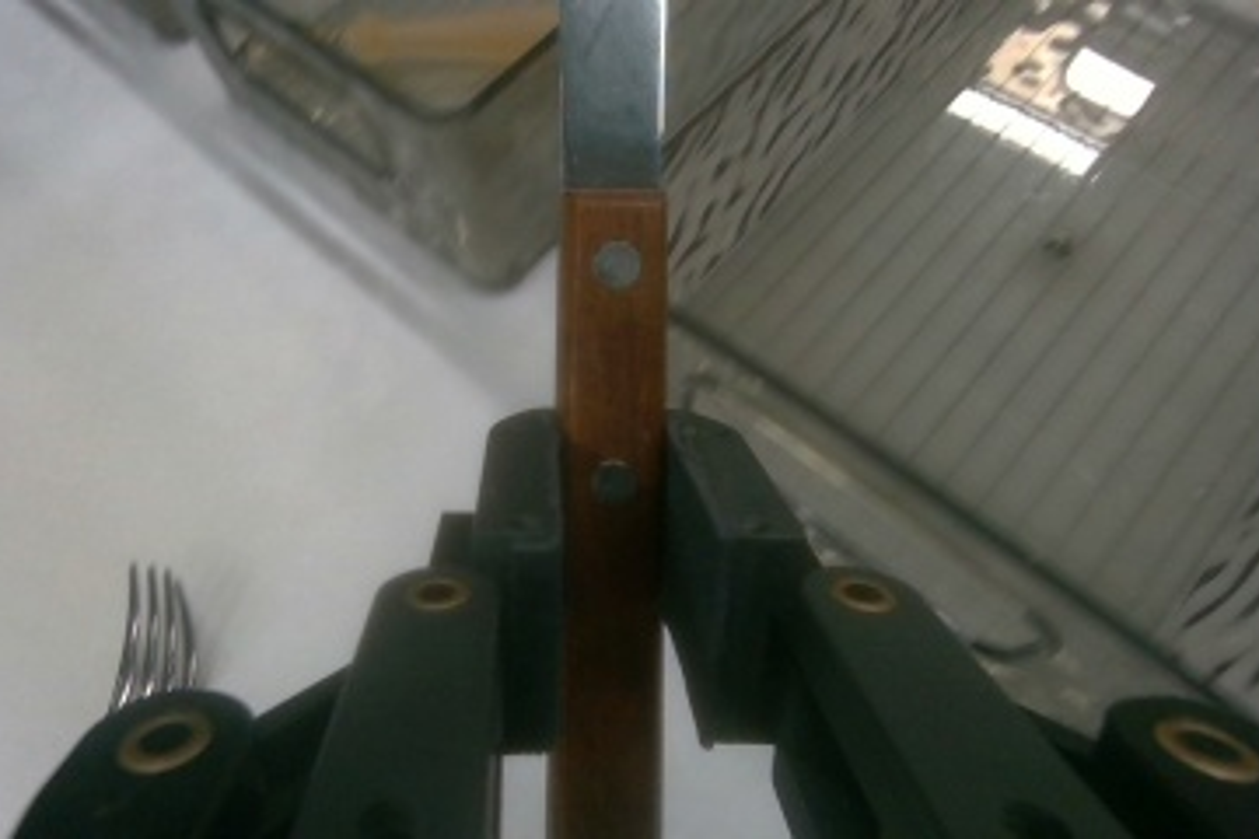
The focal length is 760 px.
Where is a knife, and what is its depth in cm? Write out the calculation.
Position in the image: (610, 253)
Endpoints: (562, 418), (663, 420)
Span in pixels = √((663 - 562)² + (420 - 418)²) = 101 px
Real span ≈ 1.2 cm
Distance from the camera = focal length · real span / span in pixels = 760 · 1.2 / 101 = 9.0 cm
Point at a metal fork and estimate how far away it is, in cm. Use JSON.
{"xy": [159, 655], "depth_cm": 20.8}
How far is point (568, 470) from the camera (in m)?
0.09
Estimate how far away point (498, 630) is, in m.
0.07
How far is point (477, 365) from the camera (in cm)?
23.4
